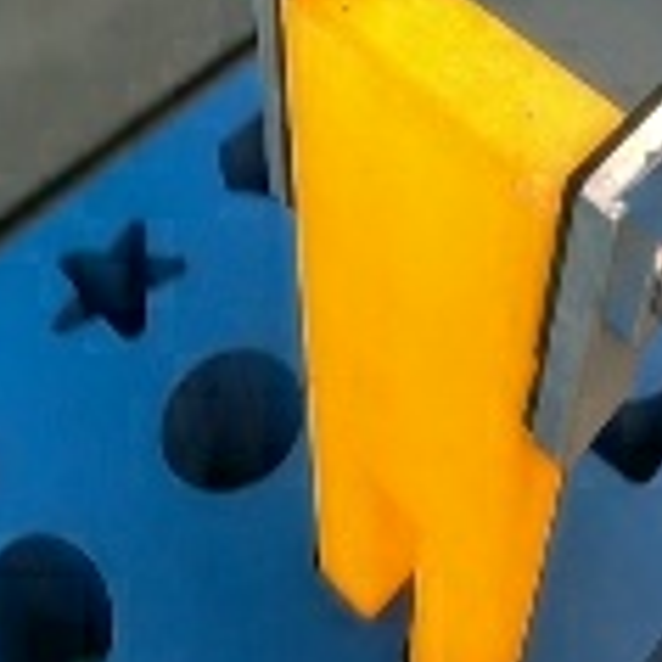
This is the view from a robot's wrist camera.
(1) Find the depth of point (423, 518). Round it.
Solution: 17 cm.
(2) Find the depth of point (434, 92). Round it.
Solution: 12 cm.
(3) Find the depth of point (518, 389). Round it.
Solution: 13 cm.
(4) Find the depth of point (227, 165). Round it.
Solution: 35 cm.
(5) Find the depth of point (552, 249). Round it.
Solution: 11 cm.
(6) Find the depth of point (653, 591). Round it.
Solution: 21 cm.
